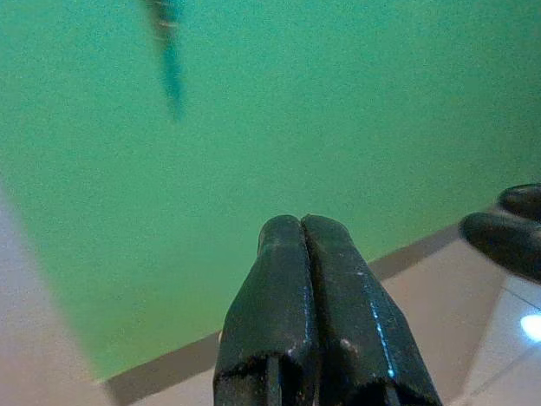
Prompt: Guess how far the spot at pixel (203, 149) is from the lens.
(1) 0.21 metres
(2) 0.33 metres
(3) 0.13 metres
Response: (1) 0.21 metres

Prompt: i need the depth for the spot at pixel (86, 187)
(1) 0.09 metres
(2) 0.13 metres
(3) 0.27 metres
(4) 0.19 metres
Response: (4) 0.19 metres

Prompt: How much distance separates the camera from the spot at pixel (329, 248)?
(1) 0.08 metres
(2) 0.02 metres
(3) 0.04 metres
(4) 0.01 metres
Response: (1) 0.08 metres

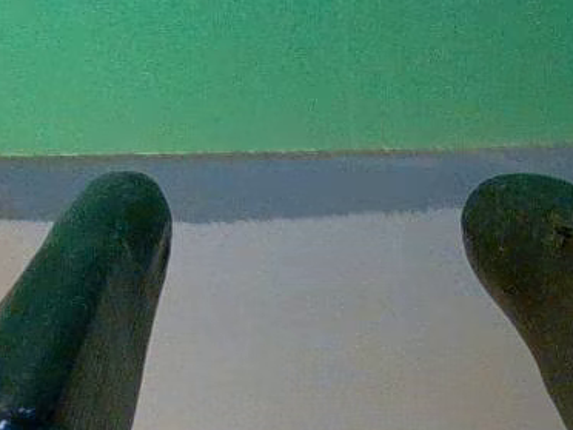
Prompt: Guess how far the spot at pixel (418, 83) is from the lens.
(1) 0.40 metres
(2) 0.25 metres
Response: (2) 0.25 metres

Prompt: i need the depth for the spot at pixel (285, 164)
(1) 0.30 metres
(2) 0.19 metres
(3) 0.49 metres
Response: (1) 0.30 metres

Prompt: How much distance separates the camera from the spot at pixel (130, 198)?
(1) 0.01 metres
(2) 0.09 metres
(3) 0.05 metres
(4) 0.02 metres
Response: (2) 0.09 metres

